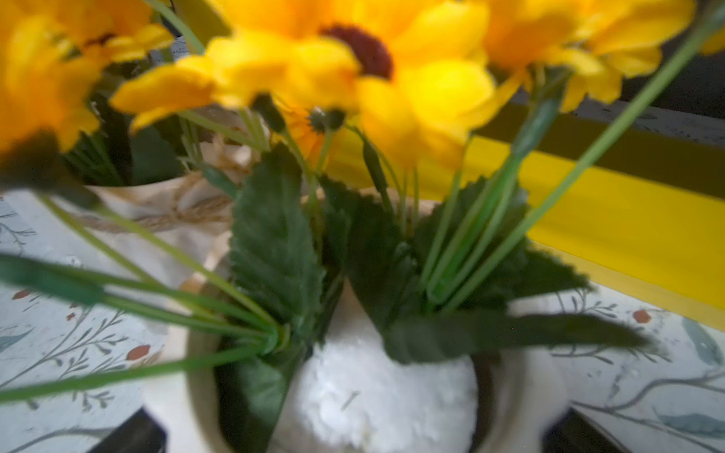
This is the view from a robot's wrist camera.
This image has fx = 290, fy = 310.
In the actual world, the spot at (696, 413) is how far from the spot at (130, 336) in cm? About 25.3 centimeters.
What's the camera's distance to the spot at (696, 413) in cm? Looks like 12.7 centimeters.
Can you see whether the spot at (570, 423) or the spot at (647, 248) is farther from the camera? The spot at (647, 248) lies farther out.
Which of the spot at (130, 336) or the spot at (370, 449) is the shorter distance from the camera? It looks like the spot at (370, 449) is nearer.
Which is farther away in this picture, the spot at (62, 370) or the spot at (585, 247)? The spot at (585, 247).
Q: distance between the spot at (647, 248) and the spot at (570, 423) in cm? About 16.4 centimeters, straight-line.
